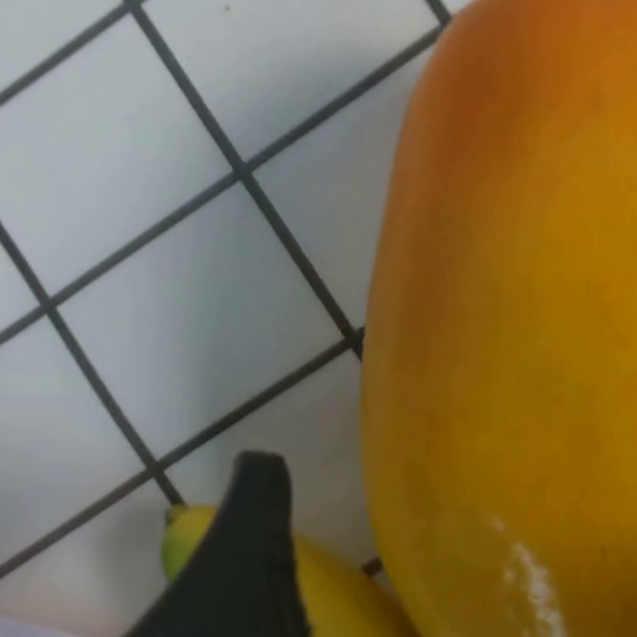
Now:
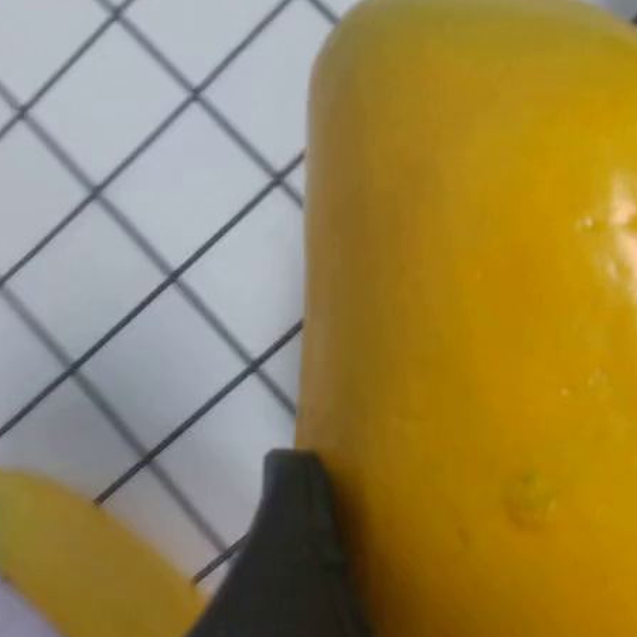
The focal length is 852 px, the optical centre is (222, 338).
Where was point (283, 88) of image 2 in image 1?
out of view
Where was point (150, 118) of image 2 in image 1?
out of view
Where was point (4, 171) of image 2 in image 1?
out of view
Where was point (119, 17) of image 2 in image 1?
out of view
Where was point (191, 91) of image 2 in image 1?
out of view
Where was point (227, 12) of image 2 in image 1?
out of view
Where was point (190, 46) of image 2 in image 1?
out of view
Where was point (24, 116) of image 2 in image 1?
out of view
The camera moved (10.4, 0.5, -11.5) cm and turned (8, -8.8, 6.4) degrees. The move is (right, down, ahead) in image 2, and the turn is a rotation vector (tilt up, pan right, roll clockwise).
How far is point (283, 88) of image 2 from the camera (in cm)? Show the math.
Same point in image 1: out of view, so can't triangulate
Depth by eye ~ 26.3 cm
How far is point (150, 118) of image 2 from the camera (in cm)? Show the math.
Same point in image 1: out of view, so can't triangulate
Depth by eye ~ 27.4 cm
